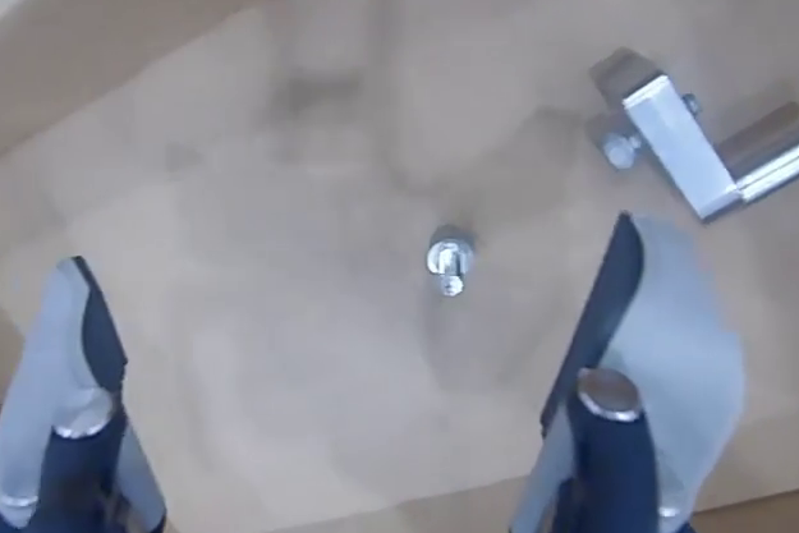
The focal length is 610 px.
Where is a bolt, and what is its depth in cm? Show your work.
Location: (445, 261)
Endpoints: (440, 292), (458, 230)
Size in the image = √((458 − 440)² + (292 − 230)²) = 65 px
True size ≈ 1.7 cm
Distance from the camera = focal length × true size / size in the image = 610 × 1.7 / 65 = 16.0 cm
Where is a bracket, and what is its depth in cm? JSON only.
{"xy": [683, 147], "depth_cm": 12.6}
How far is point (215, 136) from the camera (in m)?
0.169
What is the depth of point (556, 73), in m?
0.146
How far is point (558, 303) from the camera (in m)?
0.171
